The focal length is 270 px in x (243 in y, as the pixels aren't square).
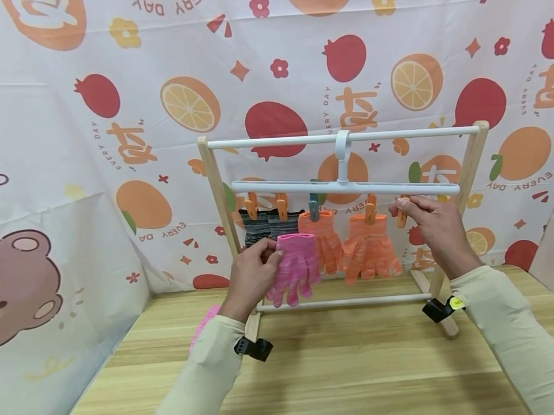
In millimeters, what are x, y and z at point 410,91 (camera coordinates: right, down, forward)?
(247, -238, 474)

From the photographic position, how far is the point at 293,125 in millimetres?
502

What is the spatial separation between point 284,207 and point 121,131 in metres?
0.347

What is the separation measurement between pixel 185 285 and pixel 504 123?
87.1cm

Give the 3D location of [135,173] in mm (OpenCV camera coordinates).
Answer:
(-279, -76, 590)

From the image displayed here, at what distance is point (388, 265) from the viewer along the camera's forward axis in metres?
0.506

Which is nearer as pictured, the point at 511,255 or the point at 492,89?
the point at 492,89

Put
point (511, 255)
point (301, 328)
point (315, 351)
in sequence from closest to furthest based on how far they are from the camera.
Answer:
point (315, 351) < point (301, 328) < point (511, 255)

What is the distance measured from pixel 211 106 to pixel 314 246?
336mm

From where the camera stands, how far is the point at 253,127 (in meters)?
0.516

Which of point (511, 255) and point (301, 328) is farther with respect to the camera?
point (511, 255)

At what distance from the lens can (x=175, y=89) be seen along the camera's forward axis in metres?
0.502

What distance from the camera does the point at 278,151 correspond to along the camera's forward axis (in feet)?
1.764

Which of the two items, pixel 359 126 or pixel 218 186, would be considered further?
pixel 359 126

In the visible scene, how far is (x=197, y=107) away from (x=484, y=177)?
0.642 meters

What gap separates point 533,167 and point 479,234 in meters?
0.215

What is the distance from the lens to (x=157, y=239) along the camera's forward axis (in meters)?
0.684

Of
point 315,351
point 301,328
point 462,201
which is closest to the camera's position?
point 462,201

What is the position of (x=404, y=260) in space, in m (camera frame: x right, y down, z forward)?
(0.350, 0.161, 0.705)

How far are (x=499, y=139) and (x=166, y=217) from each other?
0.762m

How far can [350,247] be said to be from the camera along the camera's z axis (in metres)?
0.496

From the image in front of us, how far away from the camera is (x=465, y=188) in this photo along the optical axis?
435 millimetres

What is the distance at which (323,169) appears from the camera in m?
0.555
